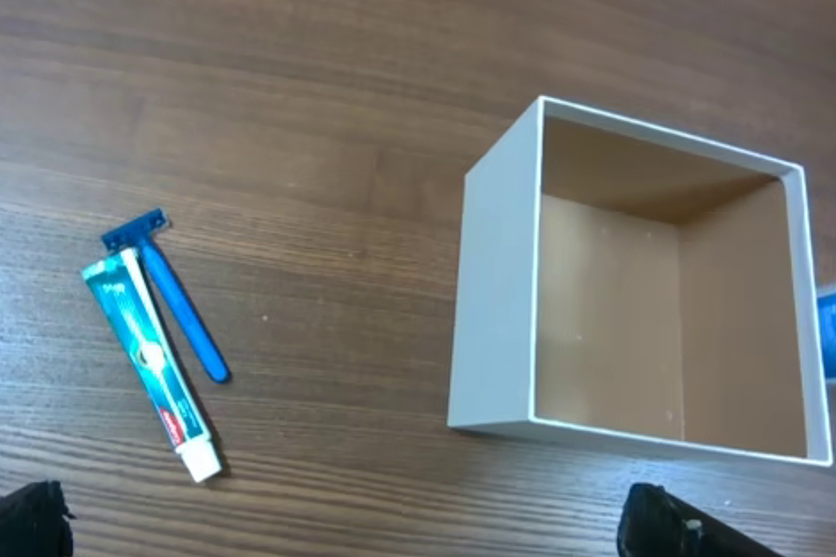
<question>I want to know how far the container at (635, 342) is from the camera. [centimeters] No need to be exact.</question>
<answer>Looks like 42 cm.</answer>
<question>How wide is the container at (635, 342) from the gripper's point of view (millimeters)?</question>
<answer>It's about 208 mm across.</answer>
